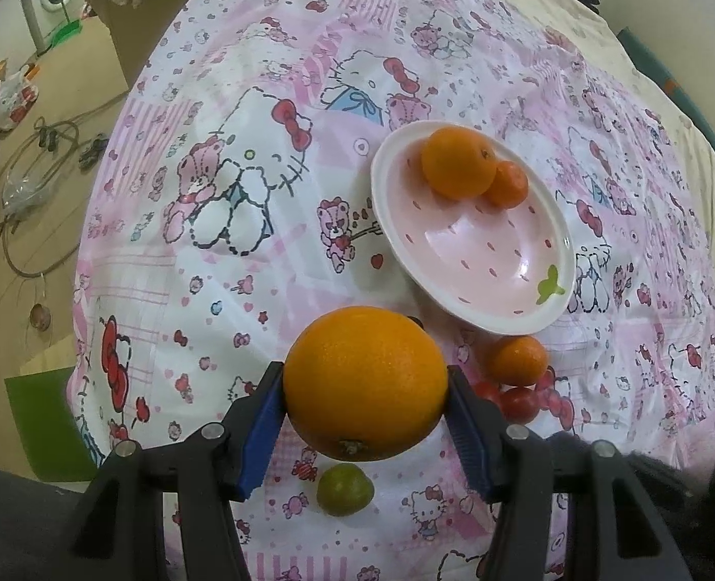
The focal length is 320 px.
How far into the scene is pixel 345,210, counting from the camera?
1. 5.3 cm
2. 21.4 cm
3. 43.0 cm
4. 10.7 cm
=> 2.
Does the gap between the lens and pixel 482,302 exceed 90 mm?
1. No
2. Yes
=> 2.
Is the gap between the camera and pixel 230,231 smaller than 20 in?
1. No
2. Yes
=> 2.
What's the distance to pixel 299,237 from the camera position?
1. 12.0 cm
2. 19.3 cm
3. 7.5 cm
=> 2.
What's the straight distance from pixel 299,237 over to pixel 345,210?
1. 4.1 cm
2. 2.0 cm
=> 1.
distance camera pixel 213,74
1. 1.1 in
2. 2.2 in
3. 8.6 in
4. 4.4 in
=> 3.
